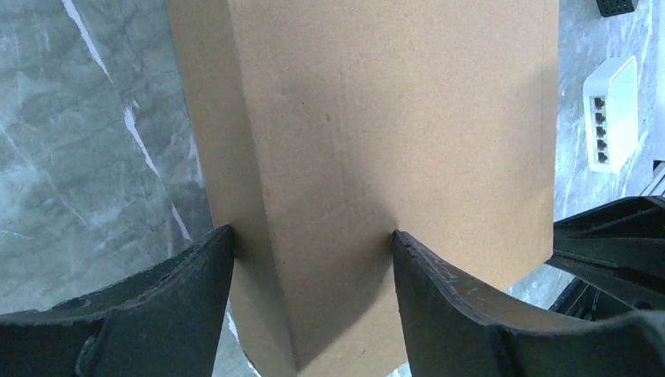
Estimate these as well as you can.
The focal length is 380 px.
| front-most of the spot at pixel (95, 5), the spot at pixel (660, 216) | The spot at pixel (95, 5). |
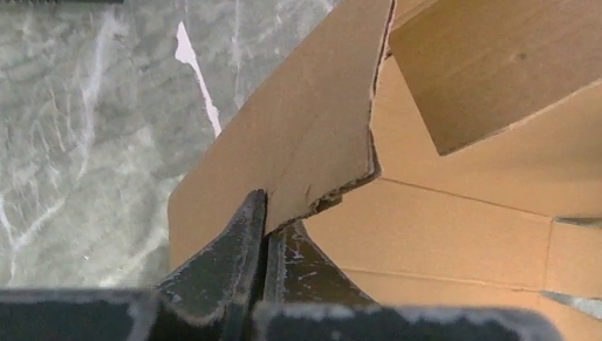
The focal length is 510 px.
| front-most of the spot at pixel (375, 2), the spot at pixel (101, 27) | The spot at pixel (375, 2). |
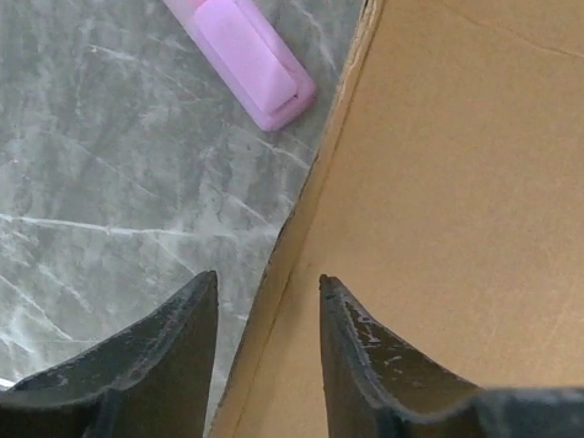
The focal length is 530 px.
| front-most of the spot at pixel (507, 278), the spot at pixel (192, 315) | The spot at pixel (192, 315). |
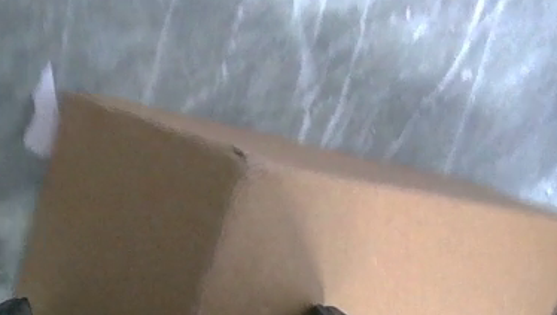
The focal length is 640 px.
| front-most of the spot at pixel (432, 2), the spot at pixel (52, 242) | The spot at pixel (52, 242). |
